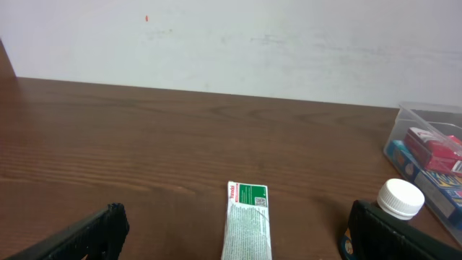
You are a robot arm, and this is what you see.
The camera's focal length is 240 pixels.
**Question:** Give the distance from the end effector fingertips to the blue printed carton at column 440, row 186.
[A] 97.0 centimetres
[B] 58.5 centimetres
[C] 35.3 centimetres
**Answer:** [C]

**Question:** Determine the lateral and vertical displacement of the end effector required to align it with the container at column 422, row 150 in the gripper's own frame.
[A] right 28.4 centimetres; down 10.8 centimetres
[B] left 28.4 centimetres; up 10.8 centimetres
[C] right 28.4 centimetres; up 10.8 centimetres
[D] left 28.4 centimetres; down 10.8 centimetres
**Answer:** [A]

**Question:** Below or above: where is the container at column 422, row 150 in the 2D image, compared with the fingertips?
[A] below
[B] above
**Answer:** [B]

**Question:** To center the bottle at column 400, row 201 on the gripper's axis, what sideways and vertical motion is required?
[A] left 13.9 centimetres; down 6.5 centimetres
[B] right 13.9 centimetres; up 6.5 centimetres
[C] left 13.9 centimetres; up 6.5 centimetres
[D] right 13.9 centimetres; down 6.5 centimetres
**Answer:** [D]

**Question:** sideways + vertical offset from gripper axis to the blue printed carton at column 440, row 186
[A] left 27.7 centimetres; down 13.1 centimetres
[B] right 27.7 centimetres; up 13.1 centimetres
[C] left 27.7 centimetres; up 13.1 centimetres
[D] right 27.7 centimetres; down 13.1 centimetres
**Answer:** [D]

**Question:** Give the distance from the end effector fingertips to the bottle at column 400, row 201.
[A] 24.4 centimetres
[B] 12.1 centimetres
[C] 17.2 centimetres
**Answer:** [C]

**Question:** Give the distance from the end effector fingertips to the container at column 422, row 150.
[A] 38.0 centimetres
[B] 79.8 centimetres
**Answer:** [A]

